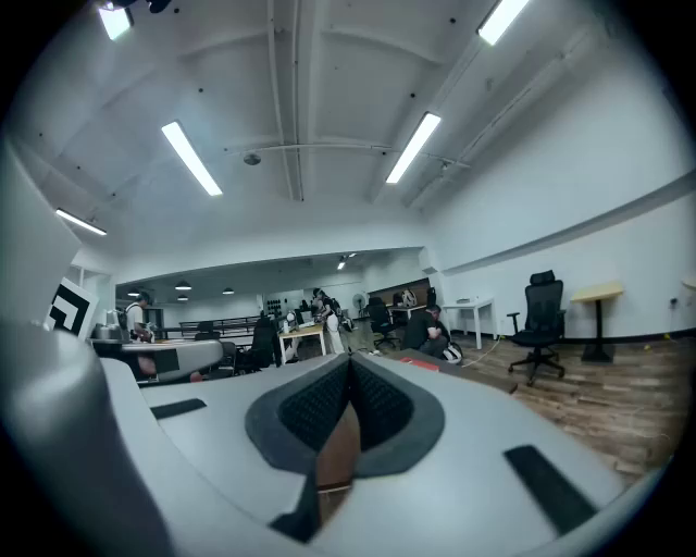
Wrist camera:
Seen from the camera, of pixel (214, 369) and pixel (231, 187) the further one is pixel (231, 187).
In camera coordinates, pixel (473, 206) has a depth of 7.3 feet.
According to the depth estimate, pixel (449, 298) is 10.3 feet from the camera.
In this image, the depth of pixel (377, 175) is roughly 8.9 feet.
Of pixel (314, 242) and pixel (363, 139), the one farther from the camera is pixel (314, 242).
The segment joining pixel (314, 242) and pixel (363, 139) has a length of 6.0 feet.
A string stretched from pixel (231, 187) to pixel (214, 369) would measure 9.9 feet.
